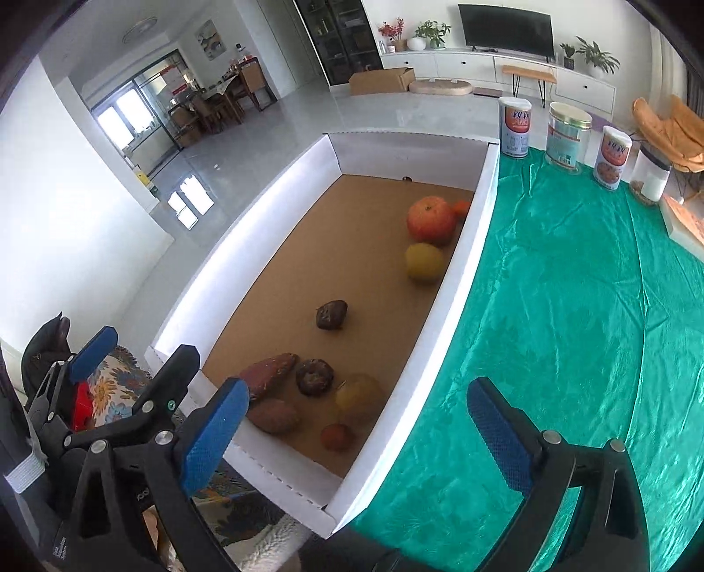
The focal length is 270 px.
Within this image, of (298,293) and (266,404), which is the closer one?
(266,404)

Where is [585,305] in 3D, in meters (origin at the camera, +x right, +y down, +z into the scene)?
(0.274, 0.004, 0.238)

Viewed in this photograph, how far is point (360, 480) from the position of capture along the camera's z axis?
0.145 metres

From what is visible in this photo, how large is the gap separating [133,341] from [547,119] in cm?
337.0

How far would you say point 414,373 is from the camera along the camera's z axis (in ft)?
0.564

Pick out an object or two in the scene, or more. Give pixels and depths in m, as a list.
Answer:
- white-walled box (478, 229): 0.215 m
- yellow pear (422, 262): 0.286 m
- red apple (430, 218): 0.295 m
- green cloth (571, 307): 0.244 m
- yellow-green fruit (359, 395): 0.235 m
- dark round fruit (332, 313): 0.298 m

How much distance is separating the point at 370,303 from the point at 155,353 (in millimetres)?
274

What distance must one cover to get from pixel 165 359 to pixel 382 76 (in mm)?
2816

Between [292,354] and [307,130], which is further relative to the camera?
[307,130]

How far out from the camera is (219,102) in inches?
111.81

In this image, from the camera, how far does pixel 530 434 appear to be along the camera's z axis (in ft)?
0.212

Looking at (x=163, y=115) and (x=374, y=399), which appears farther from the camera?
(x=163, y=115)

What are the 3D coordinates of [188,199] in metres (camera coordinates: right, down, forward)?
(-1.625, -0.993, 2.124)

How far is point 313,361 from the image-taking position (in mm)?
273

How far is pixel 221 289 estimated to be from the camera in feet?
1.125

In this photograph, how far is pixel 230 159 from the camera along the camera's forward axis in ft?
7.505

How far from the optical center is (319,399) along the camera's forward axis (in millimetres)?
271

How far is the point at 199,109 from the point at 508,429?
483.5 cm
